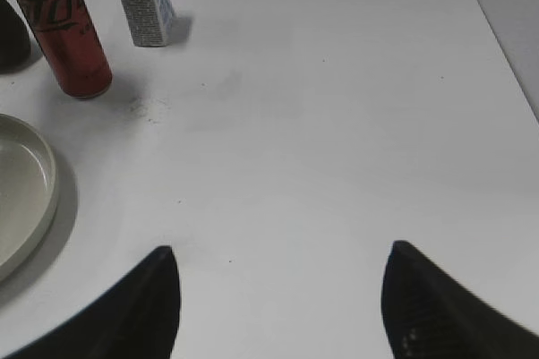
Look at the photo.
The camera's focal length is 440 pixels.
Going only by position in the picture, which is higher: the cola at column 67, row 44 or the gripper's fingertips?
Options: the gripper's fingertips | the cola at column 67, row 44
the cola at column 67, row 44

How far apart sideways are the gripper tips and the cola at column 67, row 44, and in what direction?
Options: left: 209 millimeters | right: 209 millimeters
left: 209 millimeters

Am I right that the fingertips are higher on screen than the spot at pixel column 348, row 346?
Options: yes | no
yes

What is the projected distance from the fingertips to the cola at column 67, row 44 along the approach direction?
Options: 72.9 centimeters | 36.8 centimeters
36.8 centimeters

